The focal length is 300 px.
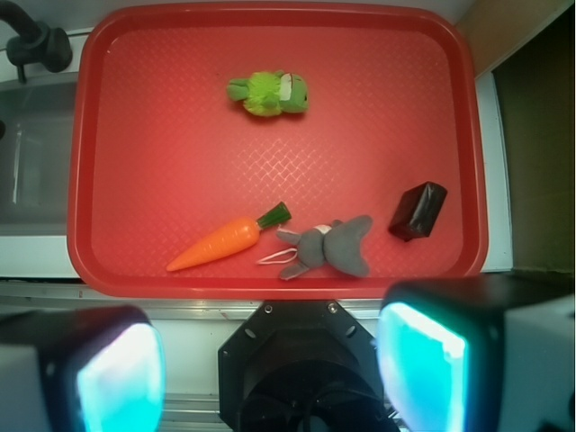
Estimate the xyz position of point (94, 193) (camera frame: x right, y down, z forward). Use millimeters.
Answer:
(-180, -27, 292)

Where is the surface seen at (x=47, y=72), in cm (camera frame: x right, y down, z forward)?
(-25.1, -16.4, 30.3)

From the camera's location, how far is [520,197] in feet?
0.959

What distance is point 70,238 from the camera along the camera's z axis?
0.891 ft

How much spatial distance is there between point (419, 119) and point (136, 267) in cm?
32.7

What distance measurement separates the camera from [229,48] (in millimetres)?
307

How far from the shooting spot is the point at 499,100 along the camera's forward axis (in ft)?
1.025

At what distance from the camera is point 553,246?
0.251 m

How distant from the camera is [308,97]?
0.304 meters

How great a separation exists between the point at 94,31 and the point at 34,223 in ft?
0.691

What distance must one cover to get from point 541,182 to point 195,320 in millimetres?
362

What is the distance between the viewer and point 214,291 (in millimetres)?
272

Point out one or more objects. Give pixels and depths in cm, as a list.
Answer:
- red tray (271, 278): 28.7 cm
- black box (417, 211): 25.3 cm
- grey plush mouse (328, 248): 25.0 cm

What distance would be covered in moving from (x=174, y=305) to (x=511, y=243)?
1.174 feet

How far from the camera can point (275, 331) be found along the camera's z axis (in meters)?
0.267
